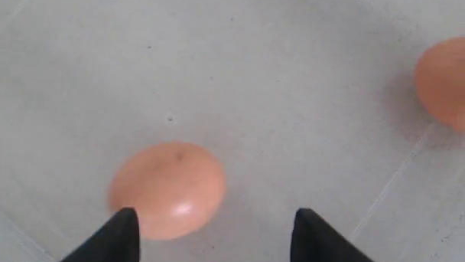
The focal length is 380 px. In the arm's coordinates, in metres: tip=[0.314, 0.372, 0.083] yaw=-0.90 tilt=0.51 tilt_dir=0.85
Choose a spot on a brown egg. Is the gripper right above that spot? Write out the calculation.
Brown egg: pixel (440, 69)
Spot straight below the gripper: (229, 217)
Error right in the image ≈ 0.098 m
Error up in the image ≈ 0.072 m
Image right, in the arm's axes = (cos(yaw), sin(yaw)) = (cos(-0.90), sin(-0.90)) = (0.622, -0.783)
Image up, in the arm's axes = (-sin(yaw), cos(yaw)) = (0.783, 0.622)
Move = error right · image right + error up · image up = 0.098 · (0.622, -0.783) + 0.072 · (0.783, 0.622) = (0.117, -0.032) m
Goal = tip + move = (0.314, 0.372) + (0.117, -0.032) = (0.431, 0.340) m
Length of the move = √(0.117² + (-0.032)²) = 0.121 m
Lined up (within 0.02 m)? 0.121 ≥ 0.02, so no
